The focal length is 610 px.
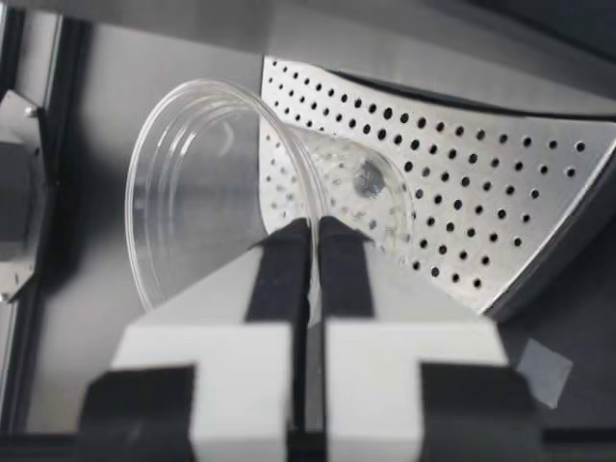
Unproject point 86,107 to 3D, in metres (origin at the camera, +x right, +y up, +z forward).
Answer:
(-0.196, 0.119, 0.547)

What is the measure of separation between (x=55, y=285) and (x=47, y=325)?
4.1 centimetres

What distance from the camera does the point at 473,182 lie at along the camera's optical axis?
22.2cm

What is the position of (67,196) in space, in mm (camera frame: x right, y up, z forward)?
(-219, 40, 565)

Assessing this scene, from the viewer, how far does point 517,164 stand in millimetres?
213

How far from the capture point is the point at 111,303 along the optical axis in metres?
0.487

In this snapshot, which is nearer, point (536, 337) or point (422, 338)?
point (422, 338)

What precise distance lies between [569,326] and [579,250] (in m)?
0.027

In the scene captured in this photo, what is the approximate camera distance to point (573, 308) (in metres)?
0.217

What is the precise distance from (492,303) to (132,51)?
37.7 cm

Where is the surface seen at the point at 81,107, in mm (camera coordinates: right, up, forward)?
(-203, 120, 555)

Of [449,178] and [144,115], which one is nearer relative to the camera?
[449,178]

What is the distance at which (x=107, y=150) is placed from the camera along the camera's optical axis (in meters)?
0.509

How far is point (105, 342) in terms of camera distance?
490mm

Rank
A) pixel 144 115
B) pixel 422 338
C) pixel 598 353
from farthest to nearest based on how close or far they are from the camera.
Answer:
pixel 144 115 > pixel 598 353 > pixel 422 338

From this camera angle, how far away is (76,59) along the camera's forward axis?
0.569 meters

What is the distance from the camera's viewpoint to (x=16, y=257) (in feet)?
1.893

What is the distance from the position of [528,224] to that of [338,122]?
0.326ft

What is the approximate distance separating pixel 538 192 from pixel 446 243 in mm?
39

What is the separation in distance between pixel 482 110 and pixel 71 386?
1.465ft

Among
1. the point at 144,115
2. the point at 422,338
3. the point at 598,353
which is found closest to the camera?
the point at 422,338

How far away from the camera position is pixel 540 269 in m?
0.210

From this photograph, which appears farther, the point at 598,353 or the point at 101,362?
the point at 101,362
